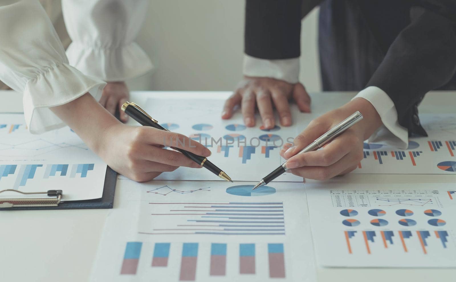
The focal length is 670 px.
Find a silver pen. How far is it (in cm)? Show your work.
Location: (314, 145)
Edge pixels: (252, 189), (360, 113)
Size in the image = √((360 − 252)² + (189 − 113)²) = 132 px
Actual size ≈ 13.4 cm
Depth = focal length × actual size / size in the image = 670 × 13.4 / 132 = 68.0 cm
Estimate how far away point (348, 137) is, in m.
0.69
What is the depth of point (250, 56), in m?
0.90
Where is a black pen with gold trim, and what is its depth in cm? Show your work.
Location: (154, 124)
Edge pixels: (123, 104), (232, 181)
Size in the image = √((232 − 123)² + (181 − 104)²) = 133 px
Actual size ≈ 13.7 cm
Depth = focal length × actual size / size in the image = 670 × 13.7 / 133 = 69.0 cm
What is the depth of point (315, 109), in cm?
85.8
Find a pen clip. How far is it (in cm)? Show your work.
Location: (143, 111)
Edge pixels: (130, 102), (158, 122)
Size in the image = √((158 − 130)² + (122 − 102)²) = 34 px
Actual size ≈ 3.5 cm
Depth = focal length × actual size / size in the image = 670 × 3.5 / 34 = 69.0 cm
